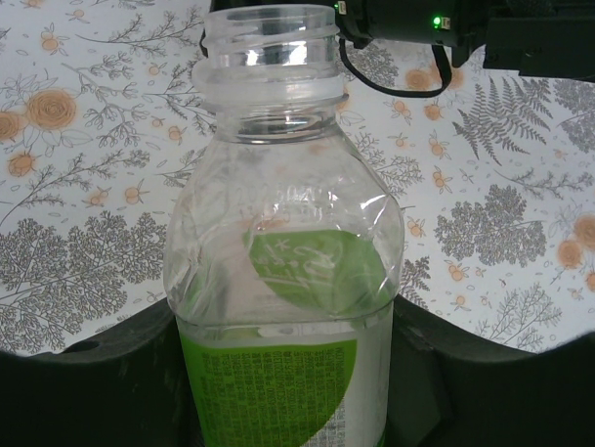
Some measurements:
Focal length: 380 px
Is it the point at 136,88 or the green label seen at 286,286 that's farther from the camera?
the point at 136,88
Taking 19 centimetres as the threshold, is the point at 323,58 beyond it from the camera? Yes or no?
no
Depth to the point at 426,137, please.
41.2 centimetres
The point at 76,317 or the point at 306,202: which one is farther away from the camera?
the point at 76,317
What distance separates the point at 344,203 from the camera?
8.3 centimetres
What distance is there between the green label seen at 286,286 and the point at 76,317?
28.7 centimetres
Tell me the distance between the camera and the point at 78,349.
7.3 centimetres
